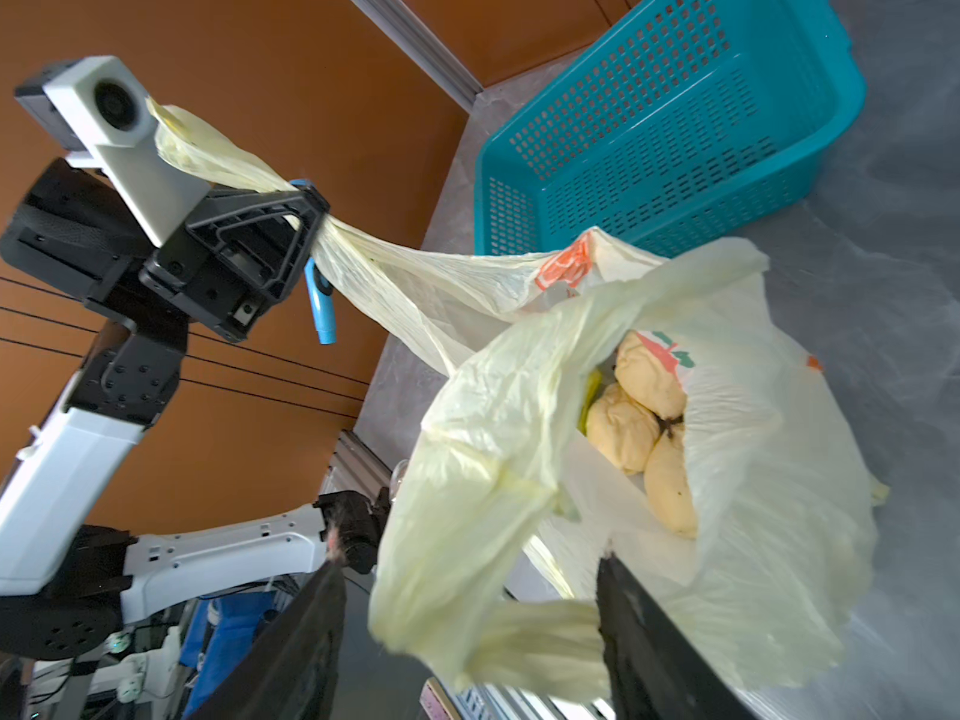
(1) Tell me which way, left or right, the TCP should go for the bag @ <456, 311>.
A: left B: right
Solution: A: left
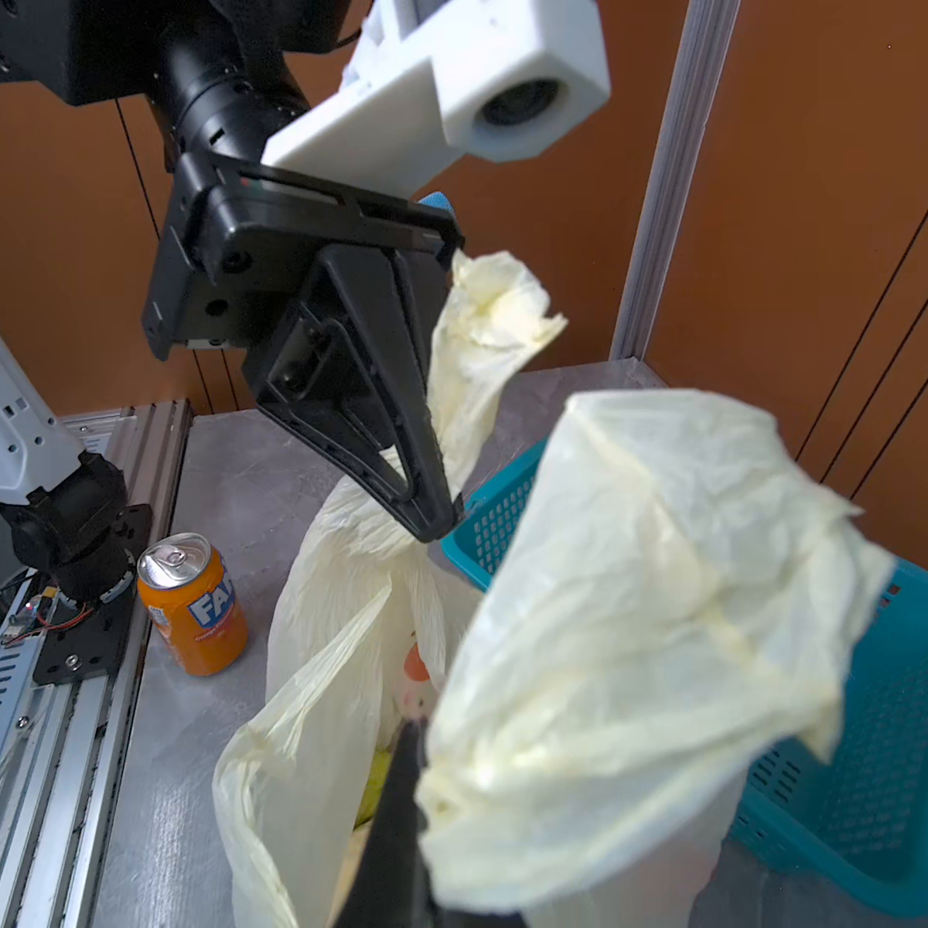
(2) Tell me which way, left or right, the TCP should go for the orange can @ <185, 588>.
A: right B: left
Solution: B: left
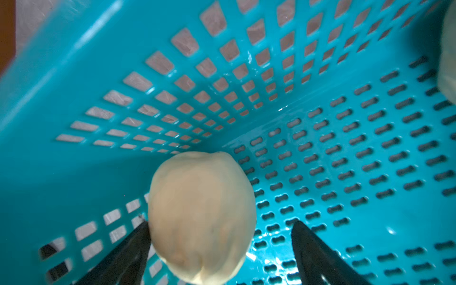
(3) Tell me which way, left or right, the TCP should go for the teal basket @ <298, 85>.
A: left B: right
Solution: B: right
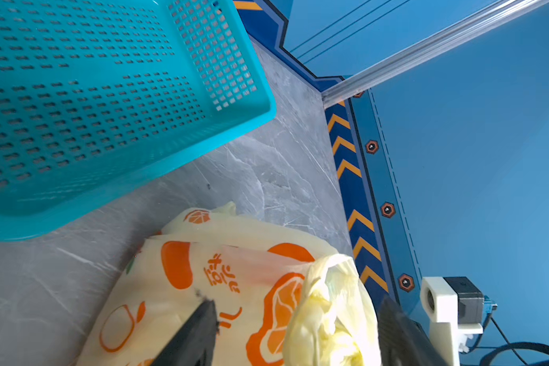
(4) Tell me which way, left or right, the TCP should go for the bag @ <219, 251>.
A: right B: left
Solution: B: left
